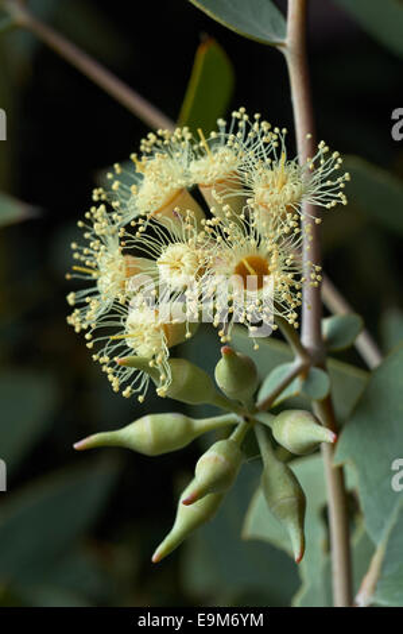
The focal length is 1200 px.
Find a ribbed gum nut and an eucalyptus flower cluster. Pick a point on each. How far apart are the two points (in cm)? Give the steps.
Ribbed gum nut: at (147, 435), depth ≈ 17.1 cm
Eucalyptus flower cluster: at (205, 274), depth ≈ 17.0 cm
Difference in the image plane ≈ 2.4 cm
Depth difference = 17.1 − 17.0 = 0.1 cm
Straight-line distance = √(difference in the image plane² + depth difference²) = √(2.4² + 0.1²) = 2.4 cm
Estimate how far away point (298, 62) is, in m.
0.186
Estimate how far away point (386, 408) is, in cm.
18.5
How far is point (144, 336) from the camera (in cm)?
17.4
